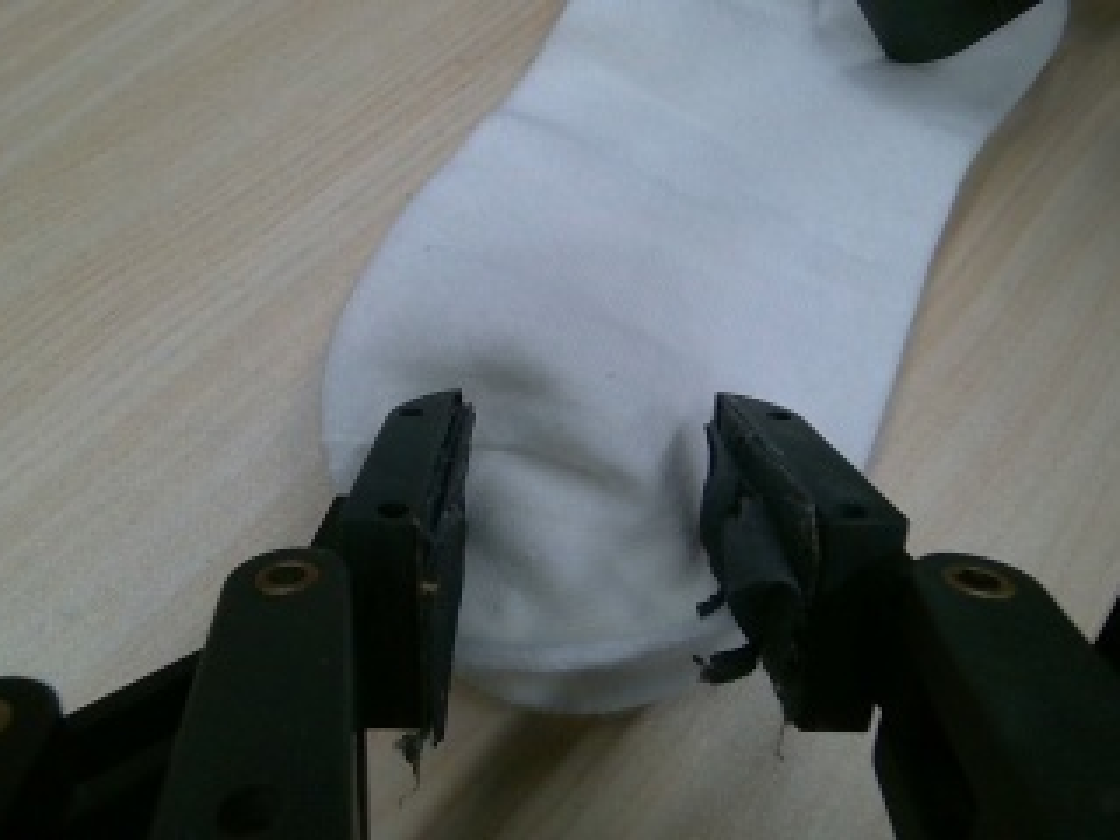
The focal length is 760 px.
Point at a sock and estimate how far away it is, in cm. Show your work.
Location: (694, 229)
Edges: (425, 185), (886, 397)
Size in the image = √((886 - 425)² + (397 - 185)²) = 507 px
Actual size ≈ 8.0 cm
Depth = focal length × actual size / size in the image = 760 × 8.0 / 507 = 12.0 cm
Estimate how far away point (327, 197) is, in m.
0.141
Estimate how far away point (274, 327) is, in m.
0.129
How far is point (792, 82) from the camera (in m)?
0.147
